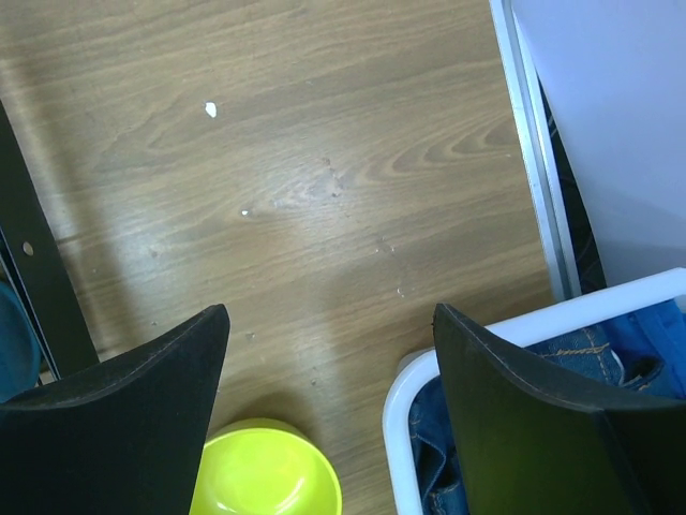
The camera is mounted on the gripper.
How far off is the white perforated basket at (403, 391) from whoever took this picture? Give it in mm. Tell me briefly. The depth is 218 millimetres.
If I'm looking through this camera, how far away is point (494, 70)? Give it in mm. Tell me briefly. Roughly 324 millimetres from the viewpoint.
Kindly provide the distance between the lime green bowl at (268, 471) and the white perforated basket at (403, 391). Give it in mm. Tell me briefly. Roughly 155 millimetres in a straight line.
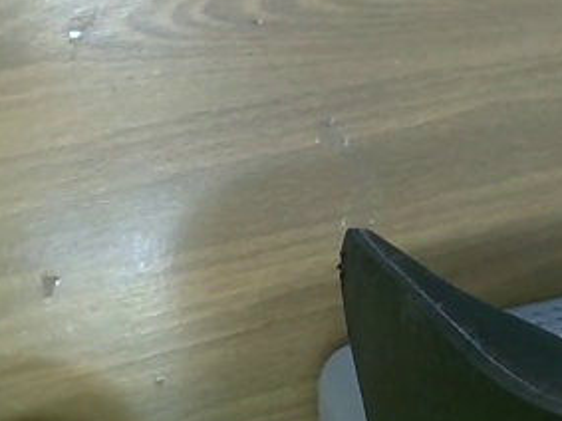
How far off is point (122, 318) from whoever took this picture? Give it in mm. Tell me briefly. The depth is 292 millimetres.
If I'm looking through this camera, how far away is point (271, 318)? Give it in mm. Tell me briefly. Roughly 316 millimetres from the viewpoint.
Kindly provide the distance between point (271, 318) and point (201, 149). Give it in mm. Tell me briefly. Roughly 75 millimetres in a straight line.
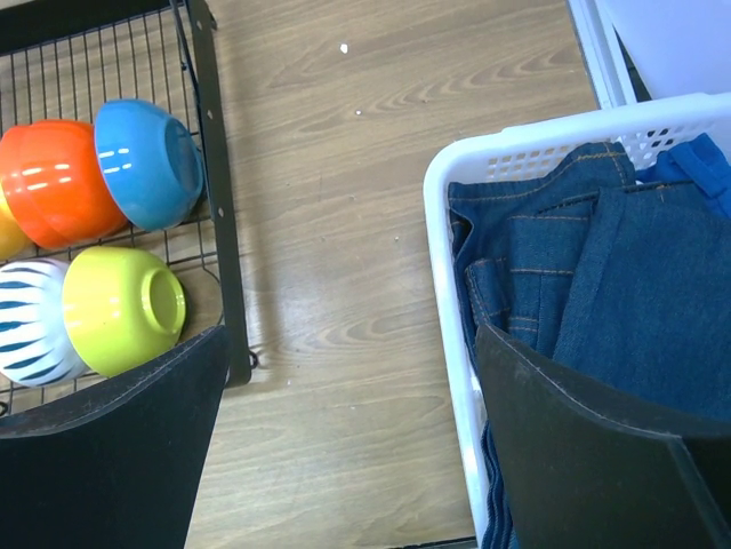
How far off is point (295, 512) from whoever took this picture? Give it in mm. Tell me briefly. The depth is 403 millimetres.
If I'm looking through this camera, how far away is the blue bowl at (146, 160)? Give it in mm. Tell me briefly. Roughly 355 millimetres from the viewpoint.
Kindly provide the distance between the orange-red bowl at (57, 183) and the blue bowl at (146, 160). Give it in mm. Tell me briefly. Roughly 80 millimetres in a straight line.
